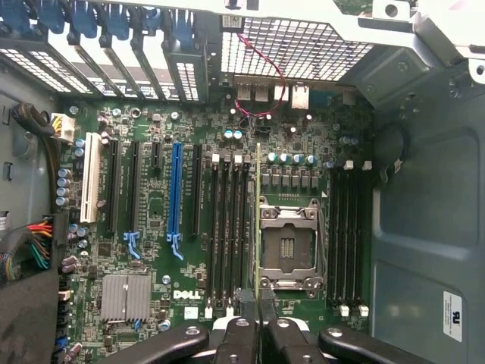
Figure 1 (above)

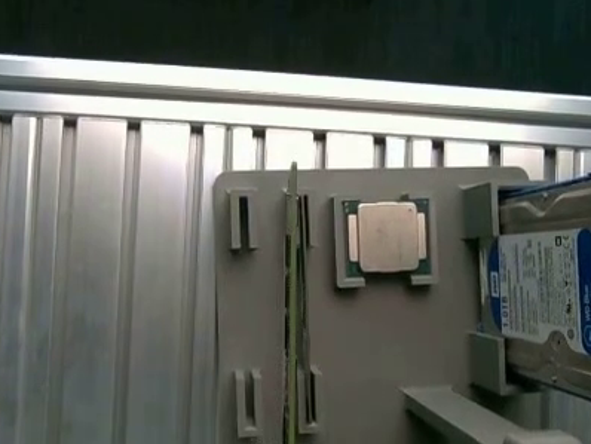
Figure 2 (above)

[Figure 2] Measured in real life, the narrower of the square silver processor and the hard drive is the square silver processor.
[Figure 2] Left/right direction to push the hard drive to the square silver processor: left.
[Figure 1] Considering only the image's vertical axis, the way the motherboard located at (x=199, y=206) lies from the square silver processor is up.
